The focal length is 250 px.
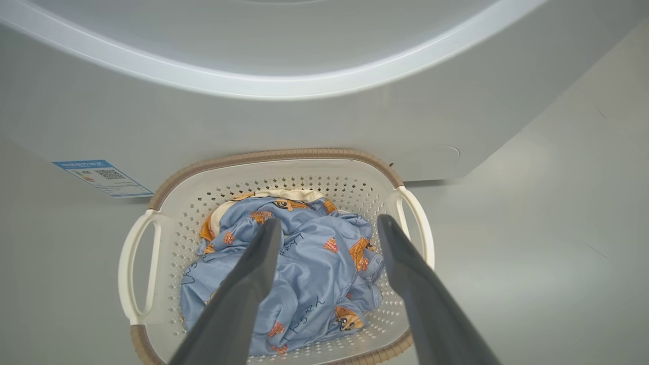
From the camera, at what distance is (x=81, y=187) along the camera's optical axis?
42.7cm

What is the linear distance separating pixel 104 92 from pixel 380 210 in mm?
316

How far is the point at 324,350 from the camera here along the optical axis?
0.889 feet

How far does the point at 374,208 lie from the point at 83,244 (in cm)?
46.5

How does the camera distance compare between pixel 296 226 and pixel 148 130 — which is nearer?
pixel 148 130

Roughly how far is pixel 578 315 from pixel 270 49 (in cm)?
59.5

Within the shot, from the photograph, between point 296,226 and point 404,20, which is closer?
point 404,20

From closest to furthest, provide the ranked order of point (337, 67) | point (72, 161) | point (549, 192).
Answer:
point (337, 67), point (72, 161), point (549, 192)

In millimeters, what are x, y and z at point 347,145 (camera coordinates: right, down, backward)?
(29, -61, -311)

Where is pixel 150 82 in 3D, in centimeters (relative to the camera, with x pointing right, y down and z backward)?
(-14.5, -9.4, -20.3)

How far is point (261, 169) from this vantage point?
0.32 meters

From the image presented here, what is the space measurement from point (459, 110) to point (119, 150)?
38.5cm

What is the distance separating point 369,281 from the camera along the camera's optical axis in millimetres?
353

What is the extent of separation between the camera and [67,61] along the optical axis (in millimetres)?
178

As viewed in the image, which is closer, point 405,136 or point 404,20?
point 404,20

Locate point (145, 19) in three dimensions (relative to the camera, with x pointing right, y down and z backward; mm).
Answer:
(-131, -130, -176)

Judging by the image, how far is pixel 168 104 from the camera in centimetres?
22.6

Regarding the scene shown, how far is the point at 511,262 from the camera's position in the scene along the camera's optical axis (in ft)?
1.38

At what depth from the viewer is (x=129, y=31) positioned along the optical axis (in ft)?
0.60

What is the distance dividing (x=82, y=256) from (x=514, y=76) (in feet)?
2.04

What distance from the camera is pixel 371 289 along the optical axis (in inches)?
13.67

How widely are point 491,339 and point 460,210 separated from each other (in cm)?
21.0

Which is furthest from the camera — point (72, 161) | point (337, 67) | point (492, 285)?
point (492, 285)
